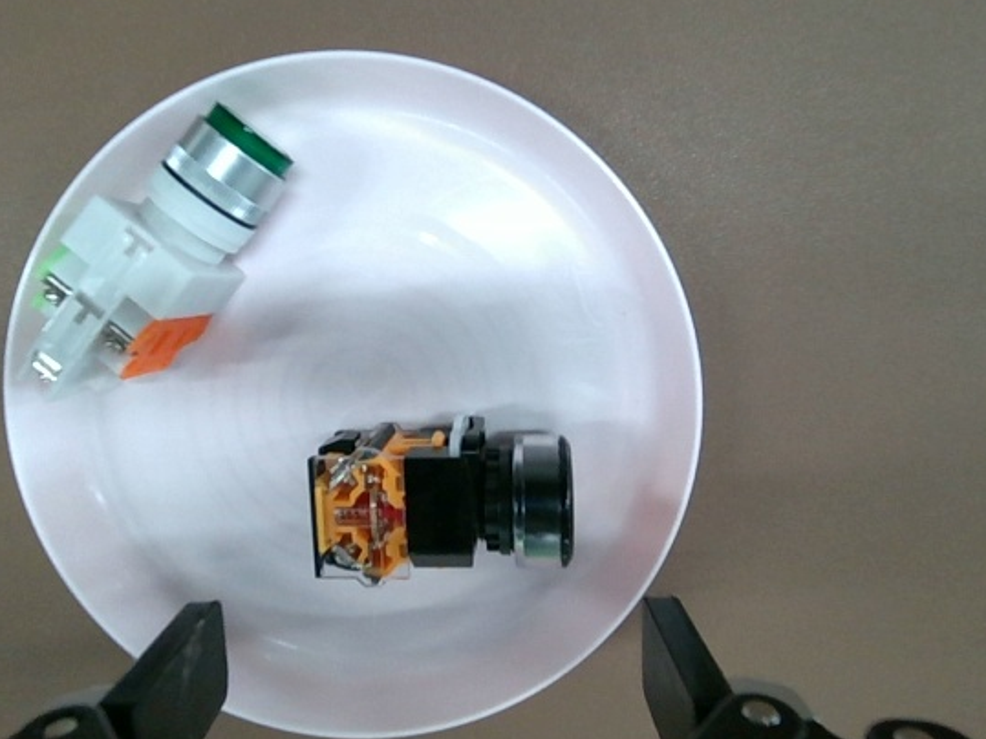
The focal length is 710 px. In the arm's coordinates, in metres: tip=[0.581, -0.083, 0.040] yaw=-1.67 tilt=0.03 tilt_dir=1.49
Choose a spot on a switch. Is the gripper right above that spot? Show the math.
Switch: pixel (438, 503)
Going straight down, the gripper lands at: (439, 573)
Error right in the picture ≈ 0.001 m
Error up in the picture ≈ 0.020 m
Picture right, in the arm's axes = (cos(yaw), sin(yaw)) = (cos(-1.67), sin(-1.67)) = (-0.099, -0.995)
Picture up, in the arm's axes = (-sin(yaw), cos(yaw)) = (0.995, -0.099)
Move = error right * picture right + error up * picture up = 0.001 * (-0.099, -0.995) + 0.020 * (0.995, -0.099) = (0.020, -0.003) m
Goal = tip + move = (0.581, -0.083) + (0.020, -0.003) = (0.601, -0.086) m
Distance to move = sqrt(0.020^2 + (-0.003)^2) = 0.02022 m
Lined up (within 0.02 m)? 0.02022 >= 0.02, so no
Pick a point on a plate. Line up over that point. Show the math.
Plate: pixel (438, 280)
Going straight down, the gripper lands at: (439, 573)
Error right in the picture ≈ 0.000 m
Error up in the picture ≈ 0.075 m
Picture right, in the arm's axes = (cos(yaw), sin(yaw)) = (cos(-1.67), sin(-1.67)) = (-0.099, -0.995)
Picture up, in the arm's axes = (-sin(yaw), cos(yaw)) = (0.995, -0.099)
Move = error right * picture right + error up * picture up = 0.000 * (-0.099, -0.995) + 0.075 * (0.995, -0.099) = (0.075, -0.007) m
Goal = tip + move = (0.581, -0.083) + (0.075, -0.007) = (0.656, -0.090) m
Distance to move = sqrt(0.075^2 + (-0.007)^2) = 0.075 m
Lined up to begin with (within 0.02 m)? 0.075 >= 0.02, so no
